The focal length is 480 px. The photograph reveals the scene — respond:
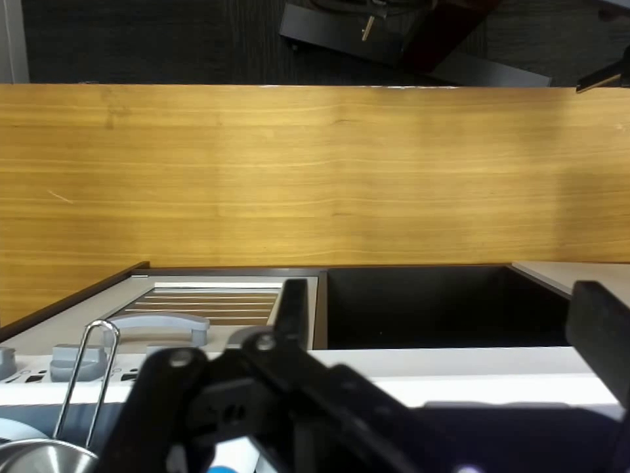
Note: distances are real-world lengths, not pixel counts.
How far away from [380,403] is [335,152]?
2.357 ft

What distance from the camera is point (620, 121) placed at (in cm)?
75.2

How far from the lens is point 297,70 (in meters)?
1.10

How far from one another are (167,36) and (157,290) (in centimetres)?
67.7

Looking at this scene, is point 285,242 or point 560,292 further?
point 285,242

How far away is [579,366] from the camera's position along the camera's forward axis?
333mm

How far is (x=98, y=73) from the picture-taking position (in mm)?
1106

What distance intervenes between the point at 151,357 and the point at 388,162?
0.70 metres

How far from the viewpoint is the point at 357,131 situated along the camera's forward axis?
0.78 m

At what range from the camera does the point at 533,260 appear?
79.0cm

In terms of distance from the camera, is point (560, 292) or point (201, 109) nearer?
point (560, 292)

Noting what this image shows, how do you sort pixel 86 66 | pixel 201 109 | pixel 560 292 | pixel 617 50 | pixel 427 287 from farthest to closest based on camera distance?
pixel 86 66, pixel 617 50, pixel 201 109, pixel 427 287, pixel 560 292

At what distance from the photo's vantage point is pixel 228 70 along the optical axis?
1.11 metres

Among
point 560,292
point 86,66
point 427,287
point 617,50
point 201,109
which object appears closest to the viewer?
point 560,292

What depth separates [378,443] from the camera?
0.254 feet

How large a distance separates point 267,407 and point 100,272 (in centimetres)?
79.5

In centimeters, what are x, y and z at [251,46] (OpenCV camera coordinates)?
(-14.1, -42.8, 110.1)

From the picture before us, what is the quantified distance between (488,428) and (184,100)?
2.574 feet

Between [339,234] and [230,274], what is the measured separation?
0.19 m

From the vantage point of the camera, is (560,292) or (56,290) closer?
(560,292)

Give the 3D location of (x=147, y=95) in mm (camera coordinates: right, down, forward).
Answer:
(-266, -225, 793)

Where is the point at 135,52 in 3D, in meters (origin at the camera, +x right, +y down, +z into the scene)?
(-0.395, -0.406, 1.103)

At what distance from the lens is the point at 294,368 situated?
0.10m
